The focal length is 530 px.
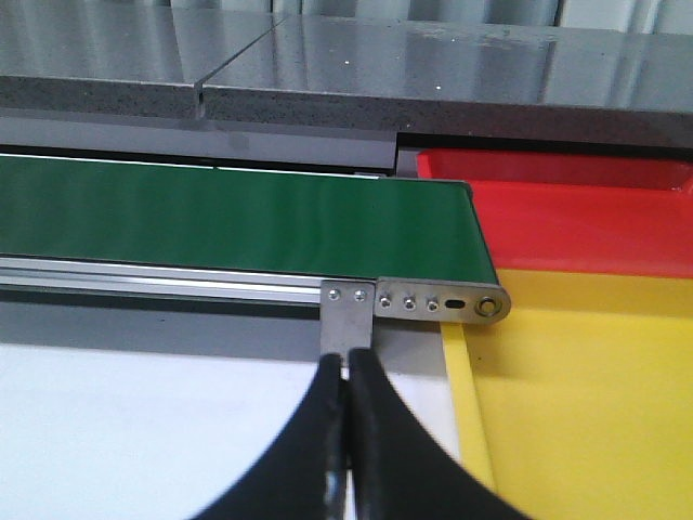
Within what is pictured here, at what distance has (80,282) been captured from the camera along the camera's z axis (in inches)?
13.09

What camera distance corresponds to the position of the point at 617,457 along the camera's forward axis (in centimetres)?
29.6

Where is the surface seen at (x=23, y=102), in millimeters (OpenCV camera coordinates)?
(-360, -163, 606)

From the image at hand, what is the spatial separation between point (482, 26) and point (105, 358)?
972 millimetres

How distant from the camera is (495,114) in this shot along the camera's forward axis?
0.582m

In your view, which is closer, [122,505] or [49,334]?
[122,505]

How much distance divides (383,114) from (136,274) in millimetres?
354

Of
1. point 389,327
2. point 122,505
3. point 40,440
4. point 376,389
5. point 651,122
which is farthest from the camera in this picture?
point 651,122

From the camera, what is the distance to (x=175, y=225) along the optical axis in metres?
0.370

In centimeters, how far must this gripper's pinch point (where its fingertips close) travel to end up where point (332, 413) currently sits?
3.1

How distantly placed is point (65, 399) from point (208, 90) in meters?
0.376

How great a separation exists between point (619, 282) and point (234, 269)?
28.6cm

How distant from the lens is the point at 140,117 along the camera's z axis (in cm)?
61.8

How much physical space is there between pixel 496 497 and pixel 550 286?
373 mm

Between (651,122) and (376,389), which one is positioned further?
(651,122)

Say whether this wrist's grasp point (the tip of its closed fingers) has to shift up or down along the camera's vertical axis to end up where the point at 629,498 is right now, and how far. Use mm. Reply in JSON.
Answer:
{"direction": "down", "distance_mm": 96}

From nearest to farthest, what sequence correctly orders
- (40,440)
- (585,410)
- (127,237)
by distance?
(40,440) → (585,410) → (127,237)

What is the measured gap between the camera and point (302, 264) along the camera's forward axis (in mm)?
332

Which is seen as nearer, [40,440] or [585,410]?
[40,440]

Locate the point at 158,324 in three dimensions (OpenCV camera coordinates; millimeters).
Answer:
(-133, 56, 388)

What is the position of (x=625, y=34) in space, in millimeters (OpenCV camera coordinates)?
(561, -423, 1068)

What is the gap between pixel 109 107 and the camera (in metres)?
0.606

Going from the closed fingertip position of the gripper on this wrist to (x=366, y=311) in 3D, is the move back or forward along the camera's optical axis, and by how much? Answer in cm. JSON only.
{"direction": "forward", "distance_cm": 21.3}

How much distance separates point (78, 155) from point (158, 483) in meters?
0.496

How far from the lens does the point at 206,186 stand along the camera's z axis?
1.394ft

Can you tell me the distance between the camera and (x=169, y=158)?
654mm

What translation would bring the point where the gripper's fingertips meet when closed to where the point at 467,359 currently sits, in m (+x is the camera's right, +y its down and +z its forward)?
(0.072, 0.035, 0.205)
